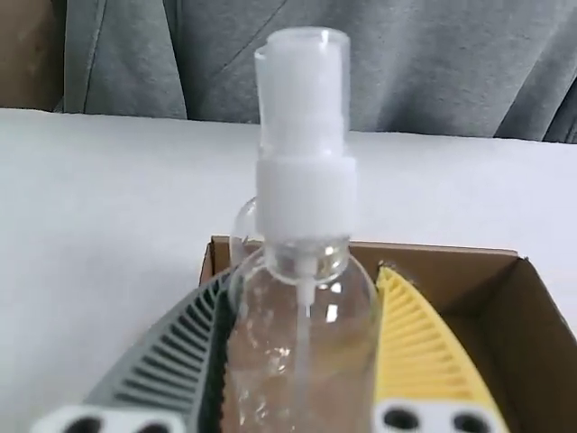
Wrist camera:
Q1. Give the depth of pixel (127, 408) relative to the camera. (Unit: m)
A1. 0.077m

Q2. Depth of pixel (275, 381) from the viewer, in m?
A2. 0.103m

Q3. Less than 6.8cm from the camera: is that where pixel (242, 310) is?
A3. No

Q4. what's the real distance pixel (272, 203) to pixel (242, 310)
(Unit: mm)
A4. 30mm

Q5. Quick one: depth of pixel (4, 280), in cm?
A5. 24.6cm

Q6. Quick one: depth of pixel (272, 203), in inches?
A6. 4.0in

